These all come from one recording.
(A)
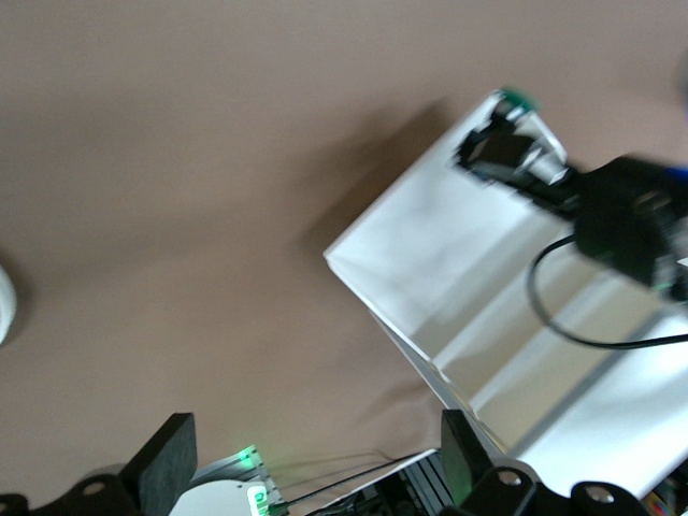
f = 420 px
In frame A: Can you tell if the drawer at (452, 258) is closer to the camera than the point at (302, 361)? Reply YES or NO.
YES.
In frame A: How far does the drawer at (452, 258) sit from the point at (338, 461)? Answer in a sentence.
The vector from the point at (338, 461) to the drawer at (452, 258) has a length of 45.0 centimeters.
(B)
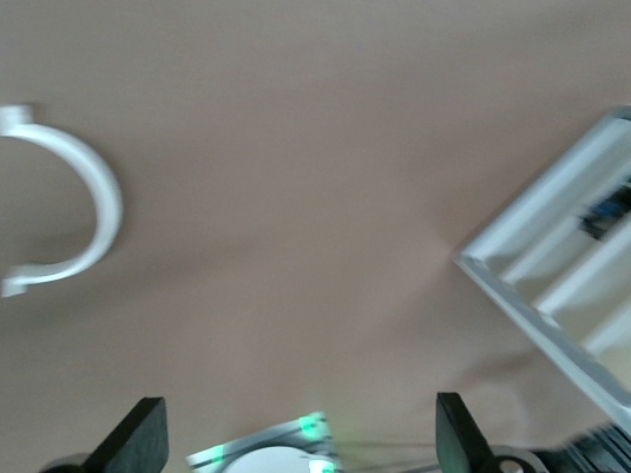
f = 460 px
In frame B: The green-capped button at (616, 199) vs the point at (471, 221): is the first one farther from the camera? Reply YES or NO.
NO.
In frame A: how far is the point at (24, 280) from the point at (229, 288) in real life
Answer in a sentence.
Between the point at (229, 288) and the point at (24, 280), the distance is 20.1 centimeters.
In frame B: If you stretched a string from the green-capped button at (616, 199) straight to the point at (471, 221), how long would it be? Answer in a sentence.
The point at (471, 221) lies at a distance from the green-capped button at (616, 199) of about 15.9 centimeters.
